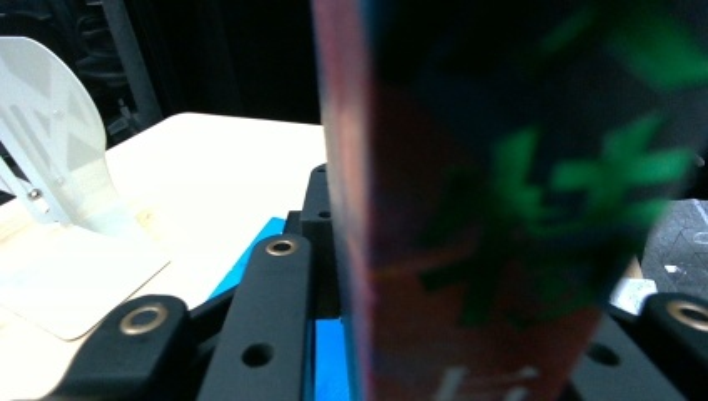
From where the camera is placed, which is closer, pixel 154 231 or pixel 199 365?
pixel 199 365

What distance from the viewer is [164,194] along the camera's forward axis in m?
0.389

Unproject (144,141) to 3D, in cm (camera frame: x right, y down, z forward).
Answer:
(-29.6, -8.3, 51.1)

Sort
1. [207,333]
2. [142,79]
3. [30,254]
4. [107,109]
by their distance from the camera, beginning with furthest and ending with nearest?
1. [107,109]
2. [142,79]
3. [30,254]
4. [207,333]

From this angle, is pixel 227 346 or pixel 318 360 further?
pixel 318 360

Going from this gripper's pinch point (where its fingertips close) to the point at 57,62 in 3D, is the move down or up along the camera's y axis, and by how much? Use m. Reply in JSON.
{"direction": "up", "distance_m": 0.088}

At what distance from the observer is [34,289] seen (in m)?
0.280

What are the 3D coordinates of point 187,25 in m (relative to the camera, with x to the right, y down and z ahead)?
(-0.579, -0.611, 1.262)

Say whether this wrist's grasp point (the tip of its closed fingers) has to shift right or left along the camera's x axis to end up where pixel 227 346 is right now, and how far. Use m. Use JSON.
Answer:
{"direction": "left", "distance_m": 0.029}

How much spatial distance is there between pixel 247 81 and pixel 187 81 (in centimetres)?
28.0

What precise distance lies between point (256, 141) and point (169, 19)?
1.106m

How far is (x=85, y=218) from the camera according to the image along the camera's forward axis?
0.324 m

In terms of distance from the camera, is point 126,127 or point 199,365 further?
point 126,127

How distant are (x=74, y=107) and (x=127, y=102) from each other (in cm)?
193.1

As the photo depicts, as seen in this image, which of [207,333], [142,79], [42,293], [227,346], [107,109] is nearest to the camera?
[227,346]

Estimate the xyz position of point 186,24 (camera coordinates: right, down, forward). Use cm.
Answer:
(-58.5, -61.8, 126.4)

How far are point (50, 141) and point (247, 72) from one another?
110.5cm

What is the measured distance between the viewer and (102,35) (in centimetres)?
162.1

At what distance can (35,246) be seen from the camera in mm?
326

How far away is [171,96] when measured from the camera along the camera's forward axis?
1379 millimetres

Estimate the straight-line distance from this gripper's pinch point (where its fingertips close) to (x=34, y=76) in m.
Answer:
0.260

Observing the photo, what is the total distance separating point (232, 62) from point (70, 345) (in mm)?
1220

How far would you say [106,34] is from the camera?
1.623 m

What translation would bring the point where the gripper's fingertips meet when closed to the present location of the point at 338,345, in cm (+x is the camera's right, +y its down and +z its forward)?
(-1.8, 7.1, 8.0)

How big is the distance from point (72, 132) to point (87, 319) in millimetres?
132

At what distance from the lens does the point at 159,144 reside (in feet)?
1.630

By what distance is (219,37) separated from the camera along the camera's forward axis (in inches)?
49.04
